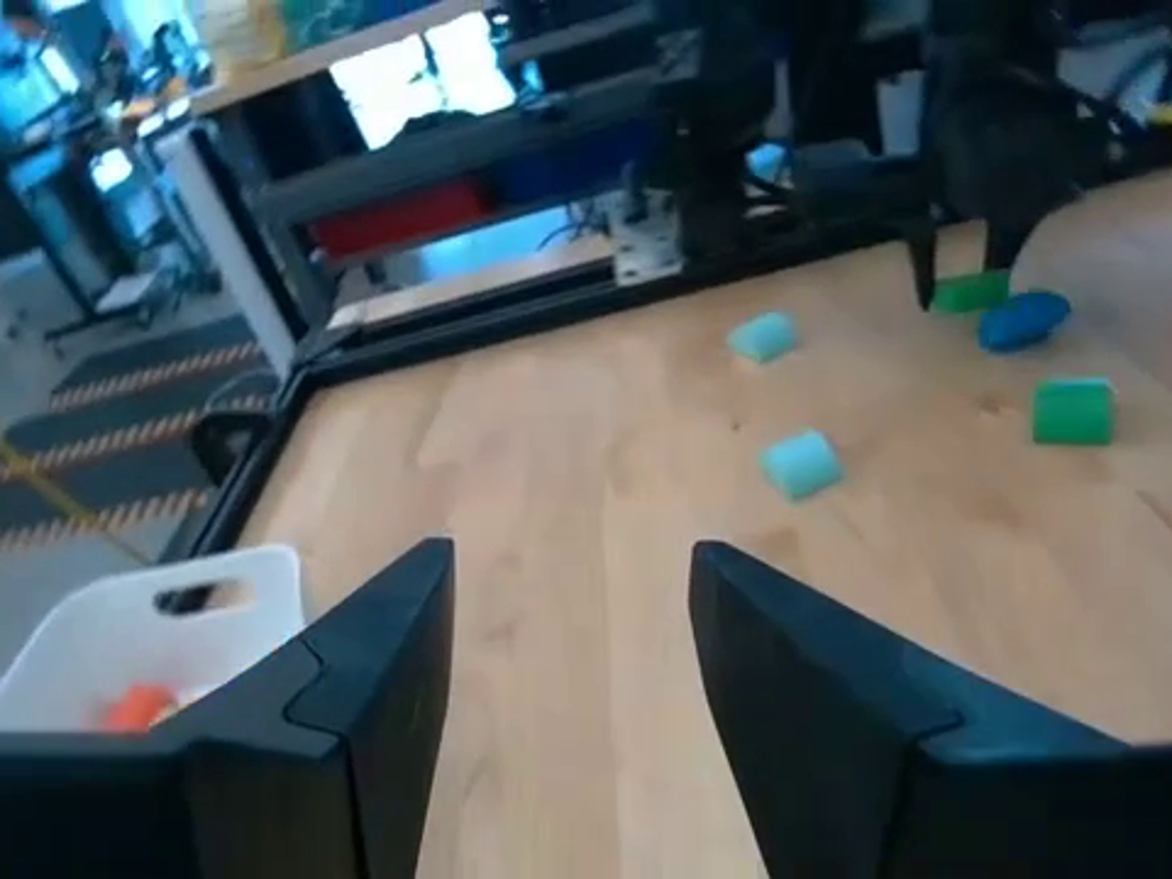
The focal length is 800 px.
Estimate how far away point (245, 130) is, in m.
2.277
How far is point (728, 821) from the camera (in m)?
0.281
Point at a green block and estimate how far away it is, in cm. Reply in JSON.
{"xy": [1073, 401], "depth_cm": 36.7}
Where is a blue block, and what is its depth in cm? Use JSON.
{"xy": [802, 465], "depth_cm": 40.1}
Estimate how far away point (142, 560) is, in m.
2.200
